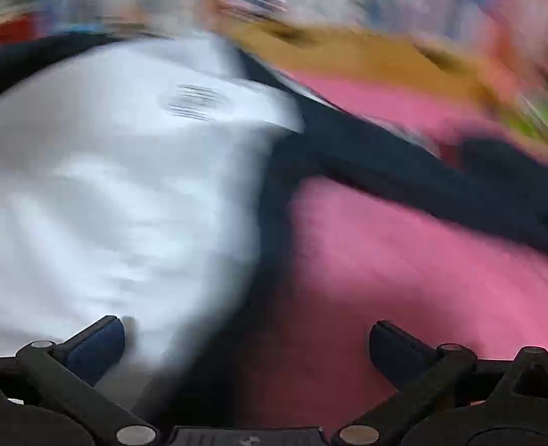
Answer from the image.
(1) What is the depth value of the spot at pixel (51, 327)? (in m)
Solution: Approximately 0.148 m.
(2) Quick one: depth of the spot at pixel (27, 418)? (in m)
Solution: Estimated at 0.051 m.
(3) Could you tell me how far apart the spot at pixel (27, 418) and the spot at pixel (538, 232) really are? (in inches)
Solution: It comes to 12.2 in.
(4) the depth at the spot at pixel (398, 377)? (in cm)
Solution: Its depth is about 10.7 cm.
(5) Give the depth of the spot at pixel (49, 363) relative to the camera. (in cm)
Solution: It's roughly 7.3 cm from the lens.
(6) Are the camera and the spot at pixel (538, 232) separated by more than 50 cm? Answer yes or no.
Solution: no
